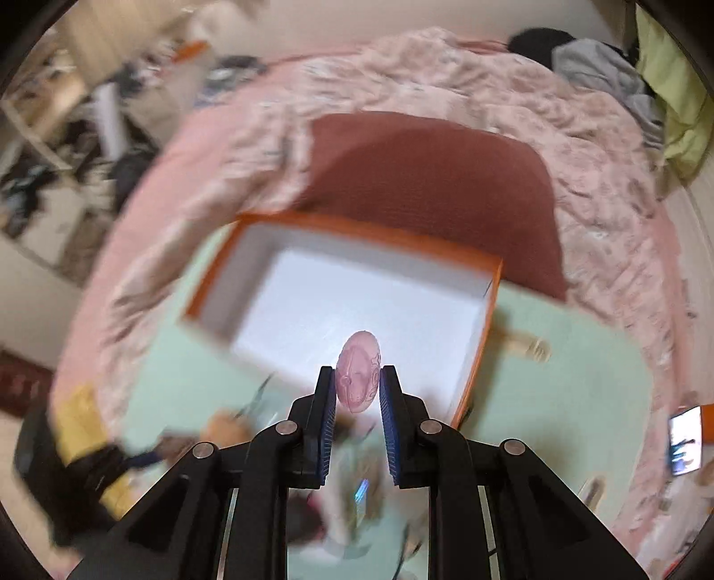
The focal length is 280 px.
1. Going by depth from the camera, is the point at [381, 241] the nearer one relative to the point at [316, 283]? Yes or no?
yes
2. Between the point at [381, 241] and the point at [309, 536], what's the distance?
249 mm
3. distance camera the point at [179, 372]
270 mm
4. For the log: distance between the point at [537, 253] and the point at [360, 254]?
170 mm
